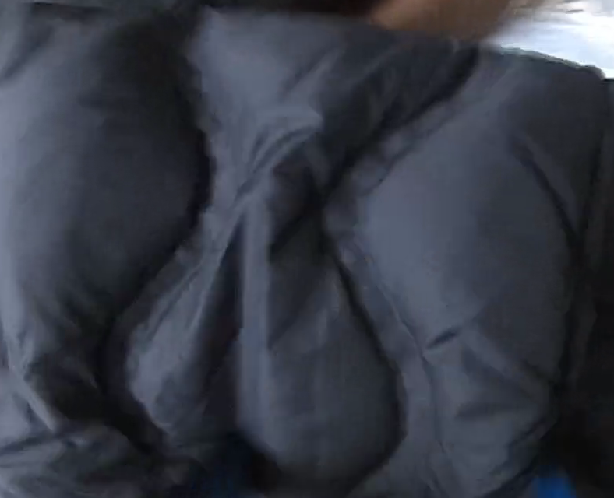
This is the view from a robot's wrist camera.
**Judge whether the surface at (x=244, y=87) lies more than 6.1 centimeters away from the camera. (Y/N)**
Y

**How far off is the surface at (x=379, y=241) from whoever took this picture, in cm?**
9.2 centimeters

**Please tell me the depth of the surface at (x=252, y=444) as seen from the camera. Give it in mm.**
96 millimeters

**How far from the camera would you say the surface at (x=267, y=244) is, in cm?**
9.0 centimeters

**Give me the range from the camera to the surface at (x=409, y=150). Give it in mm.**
94 millimeters

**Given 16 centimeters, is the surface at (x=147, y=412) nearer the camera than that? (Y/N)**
Y

